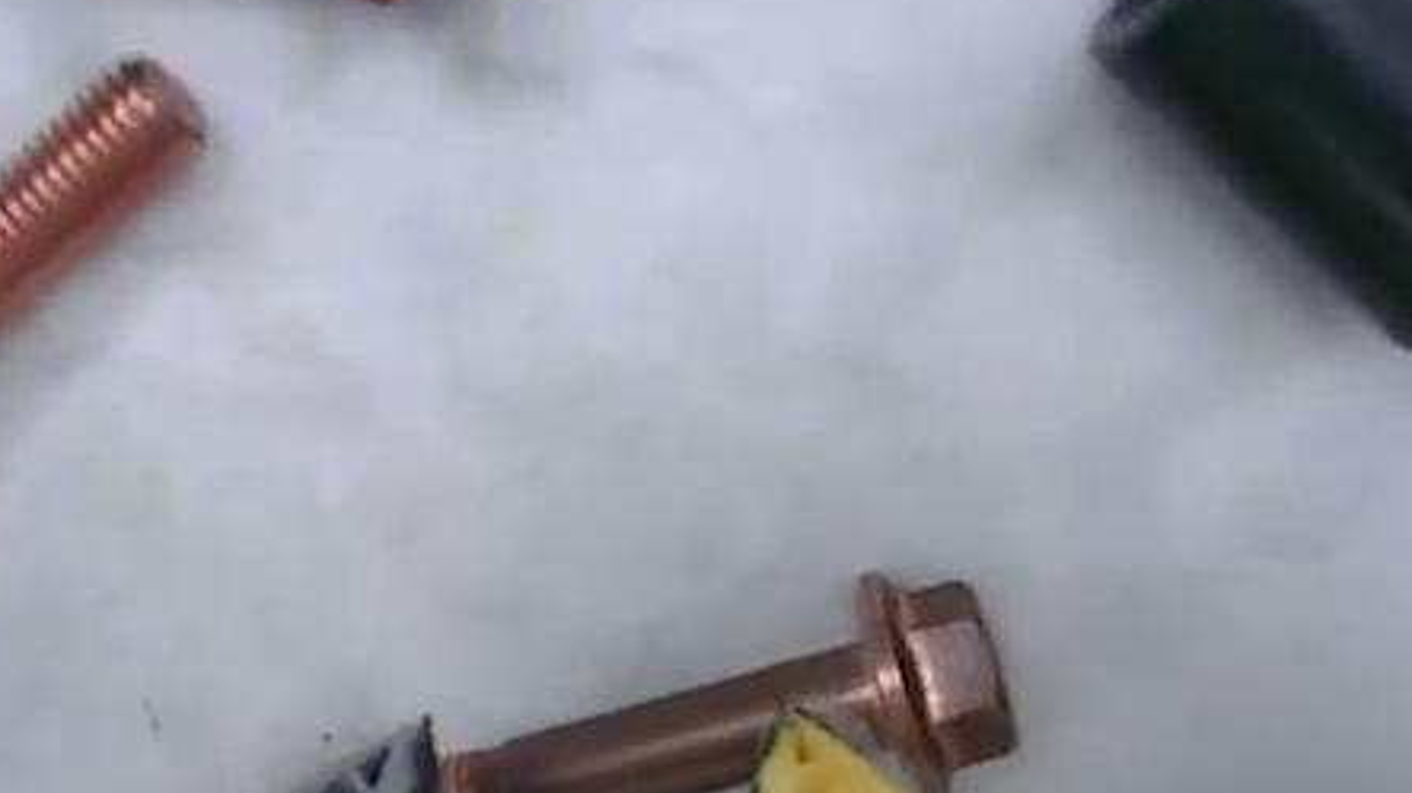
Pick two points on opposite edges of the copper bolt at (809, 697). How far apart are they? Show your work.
True span ≈ 4.1 cm
Edges: (528, 733), (1002, 673)
Span in pixels = √((1002 - 528)² + (733 - 673)²) = 478 px
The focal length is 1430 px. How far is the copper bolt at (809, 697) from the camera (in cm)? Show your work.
Distance from the camera = focal length × true span / span in pixels = 1430 × 4.1 / 478 = 12.3 cm
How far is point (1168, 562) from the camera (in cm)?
11.9
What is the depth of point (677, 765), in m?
0.12
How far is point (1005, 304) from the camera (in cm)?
11.3
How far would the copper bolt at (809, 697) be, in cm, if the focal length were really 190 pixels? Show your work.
Distance from the camera = focal length × true span / span in pixels = 190 × 4.1 / 478 = 1.6 cm
